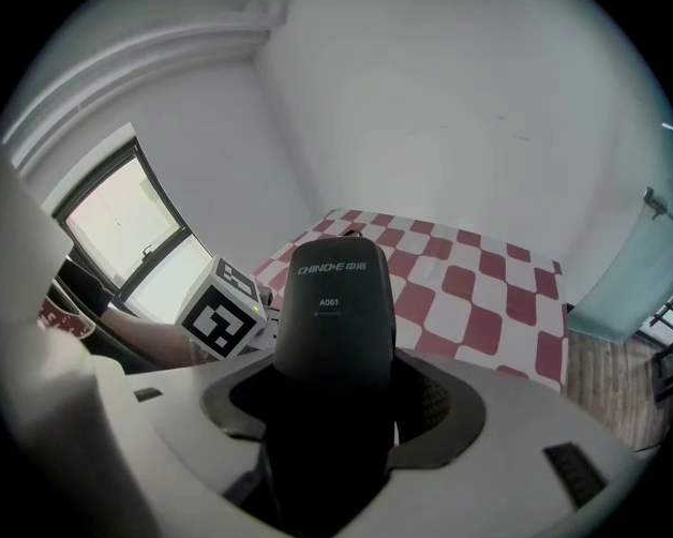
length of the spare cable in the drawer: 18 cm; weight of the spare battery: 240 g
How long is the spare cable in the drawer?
The spare cable in the drawer is 18 cm long.
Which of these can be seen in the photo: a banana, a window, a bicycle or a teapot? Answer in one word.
Window
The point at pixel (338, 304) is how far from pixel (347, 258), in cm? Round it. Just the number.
3
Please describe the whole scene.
A wide, rounded view shows a room with plain pale walls and a surface covered in a red and white checked pattern. A dark device with printed lettering is in the middle, close to the camera, and a white cube with black square markings is to its left. There is a window on the left, part of a person's arm near it, and a wooden-looking floor on the right.
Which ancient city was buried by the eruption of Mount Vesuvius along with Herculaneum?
Pompeii
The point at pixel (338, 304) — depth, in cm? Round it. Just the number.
8
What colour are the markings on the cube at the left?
The markings on the cube are black.
